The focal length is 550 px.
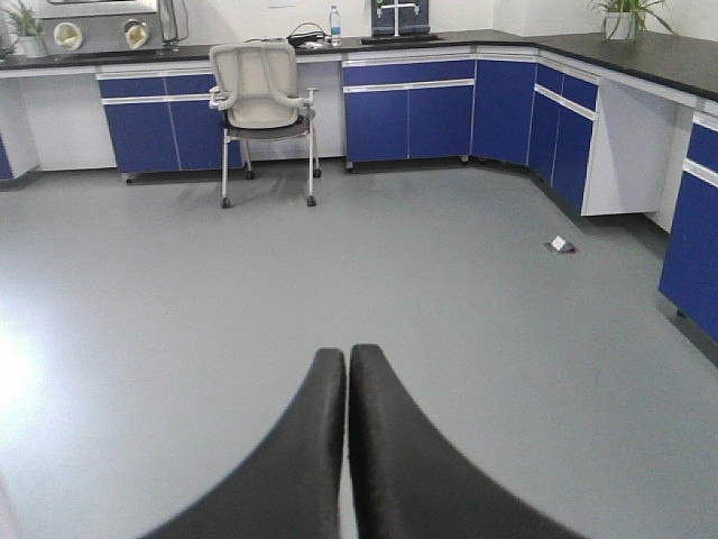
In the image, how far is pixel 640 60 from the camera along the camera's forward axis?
2139mm

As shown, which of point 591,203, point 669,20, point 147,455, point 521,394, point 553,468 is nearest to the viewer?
point 553,468

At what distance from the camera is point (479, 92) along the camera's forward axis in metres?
3.250

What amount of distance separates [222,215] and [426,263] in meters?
1.202

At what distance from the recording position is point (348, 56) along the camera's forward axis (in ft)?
10.464

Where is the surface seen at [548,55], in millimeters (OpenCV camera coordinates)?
(1016, -940, 2785)

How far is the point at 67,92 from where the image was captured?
11.576 feet

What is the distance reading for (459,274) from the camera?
7.223 feet

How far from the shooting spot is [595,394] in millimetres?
1539

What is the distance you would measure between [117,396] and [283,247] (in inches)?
41.83

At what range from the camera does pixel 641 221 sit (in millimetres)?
2546

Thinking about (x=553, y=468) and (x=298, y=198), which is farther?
(x=298, y=198)

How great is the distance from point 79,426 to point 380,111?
2395 millimetres

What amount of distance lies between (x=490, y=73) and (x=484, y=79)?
53mm

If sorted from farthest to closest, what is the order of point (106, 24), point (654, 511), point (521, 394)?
point (106, 24) → point (521, 394) → point (654, 511)

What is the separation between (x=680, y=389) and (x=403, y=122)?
2216 mm

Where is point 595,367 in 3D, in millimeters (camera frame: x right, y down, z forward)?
(738, 365, 1641)

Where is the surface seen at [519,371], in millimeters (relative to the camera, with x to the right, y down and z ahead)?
(519, 377, 1646)

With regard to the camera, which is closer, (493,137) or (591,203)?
(591,203)

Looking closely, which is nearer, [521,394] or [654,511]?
[654,511]

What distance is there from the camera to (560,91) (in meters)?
2.666

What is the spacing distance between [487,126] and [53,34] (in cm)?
258.2

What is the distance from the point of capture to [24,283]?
7.795ft
